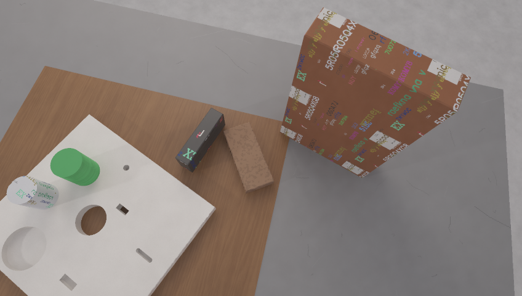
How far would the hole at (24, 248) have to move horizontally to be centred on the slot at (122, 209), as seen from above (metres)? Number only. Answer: 0.092
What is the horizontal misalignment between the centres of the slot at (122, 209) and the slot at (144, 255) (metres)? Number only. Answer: 0.050
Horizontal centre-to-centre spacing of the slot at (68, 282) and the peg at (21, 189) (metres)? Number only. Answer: 0.086
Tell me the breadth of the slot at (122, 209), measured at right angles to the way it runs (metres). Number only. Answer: 0.006
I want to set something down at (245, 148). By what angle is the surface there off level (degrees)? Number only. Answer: 0
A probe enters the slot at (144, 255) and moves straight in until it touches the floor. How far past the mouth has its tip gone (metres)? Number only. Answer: 0.006
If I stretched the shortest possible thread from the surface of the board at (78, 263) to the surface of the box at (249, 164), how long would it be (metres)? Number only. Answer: 0.034
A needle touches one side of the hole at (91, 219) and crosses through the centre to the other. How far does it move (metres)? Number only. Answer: 0.029
